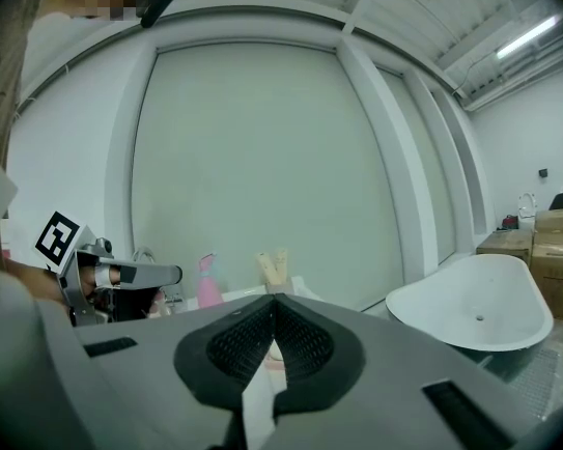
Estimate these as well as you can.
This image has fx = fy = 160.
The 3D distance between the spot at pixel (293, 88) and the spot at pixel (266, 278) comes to 121 centimetres.
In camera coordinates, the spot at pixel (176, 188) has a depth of 68 centimetres.
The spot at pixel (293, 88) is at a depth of 88 centimetres.
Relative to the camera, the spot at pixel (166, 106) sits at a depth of 68 centimetres.
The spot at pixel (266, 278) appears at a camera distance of 54 centimetres.
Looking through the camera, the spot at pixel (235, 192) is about 74 centimetres away.
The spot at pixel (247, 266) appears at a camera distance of 72 centimetres.
